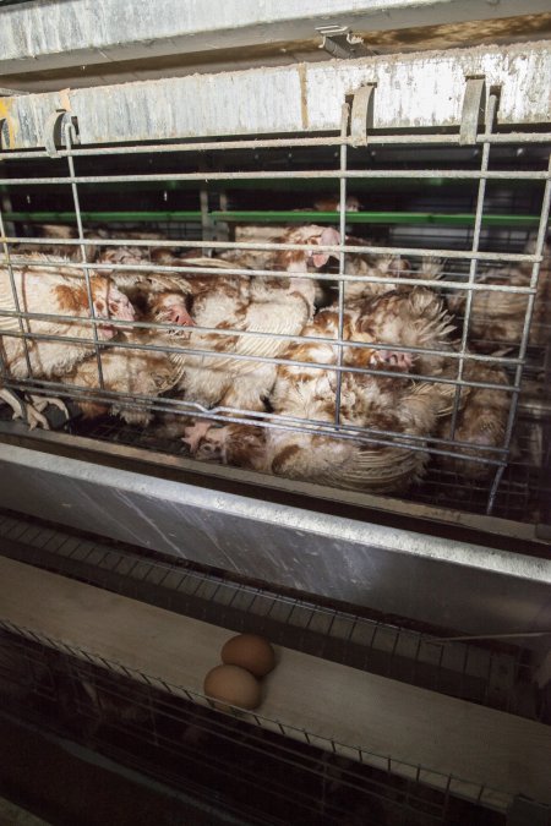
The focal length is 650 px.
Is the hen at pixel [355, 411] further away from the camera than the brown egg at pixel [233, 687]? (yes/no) Yes.
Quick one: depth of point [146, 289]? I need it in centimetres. 101.4
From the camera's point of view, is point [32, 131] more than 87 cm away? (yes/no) No.
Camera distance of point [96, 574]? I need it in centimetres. 85.5
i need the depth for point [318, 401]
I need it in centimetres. 82.9
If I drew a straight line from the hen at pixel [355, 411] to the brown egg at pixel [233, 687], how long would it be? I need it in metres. 0.361
